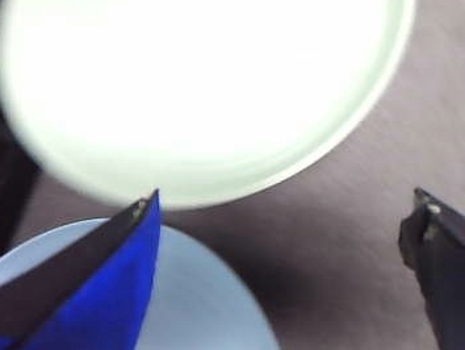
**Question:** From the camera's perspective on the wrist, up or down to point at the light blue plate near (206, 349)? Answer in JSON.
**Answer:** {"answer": "down"}

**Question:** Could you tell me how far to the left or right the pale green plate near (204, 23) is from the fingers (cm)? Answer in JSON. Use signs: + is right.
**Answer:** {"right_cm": -4.2}

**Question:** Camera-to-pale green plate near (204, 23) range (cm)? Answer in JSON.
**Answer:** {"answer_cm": 30.4}

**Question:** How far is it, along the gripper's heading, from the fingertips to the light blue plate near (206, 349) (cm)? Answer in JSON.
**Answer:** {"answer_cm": 11.3}

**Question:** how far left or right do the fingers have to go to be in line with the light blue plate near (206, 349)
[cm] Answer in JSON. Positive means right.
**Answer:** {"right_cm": -3.8}

